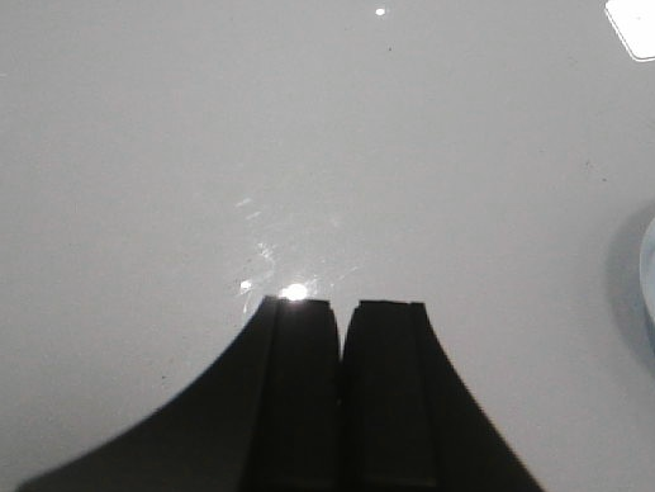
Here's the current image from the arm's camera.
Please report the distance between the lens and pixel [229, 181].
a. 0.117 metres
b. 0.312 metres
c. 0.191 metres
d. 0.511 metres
d.
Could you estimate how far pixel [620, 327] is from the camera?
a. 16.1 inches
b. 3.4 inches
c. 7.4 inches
a.
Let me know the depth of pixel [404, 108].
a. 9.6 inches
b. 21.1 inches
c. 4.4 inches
b.
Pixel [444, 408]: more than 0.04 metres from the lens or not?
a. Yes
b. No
a.
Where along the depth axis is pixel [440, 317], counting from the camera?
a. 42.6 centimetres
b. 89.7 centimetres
a.
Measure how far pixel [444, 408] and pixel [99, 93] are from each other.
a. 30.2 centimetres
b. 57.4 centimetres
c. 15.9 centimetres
b.
